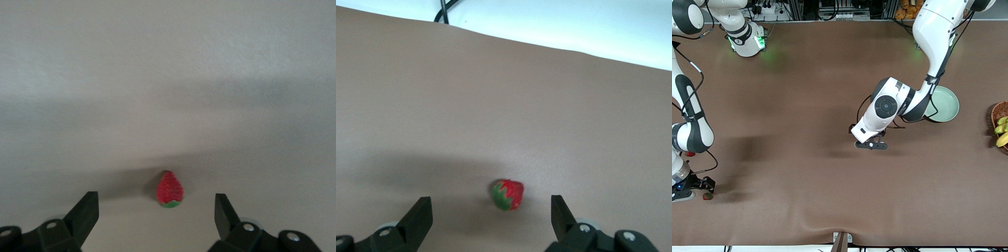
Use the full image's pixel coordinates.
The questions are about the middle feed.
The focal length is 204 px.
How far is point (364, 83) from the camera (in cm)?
23.7
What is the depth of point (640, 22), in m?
0.289
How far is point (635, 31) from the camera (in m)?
0.290
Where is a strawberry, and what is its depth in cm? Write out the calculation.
Pixel: (508, 194)
Endpoints: (491, 191), (521, 198)
Span in the image = sqrt((521 - 491)^2 + (198 - 191)^2) = 31 px
Physical span: about 3.2 cm
Depth = focal length * physical span / span in the image = 204 * 3.2 / 31 = 21.1 cm
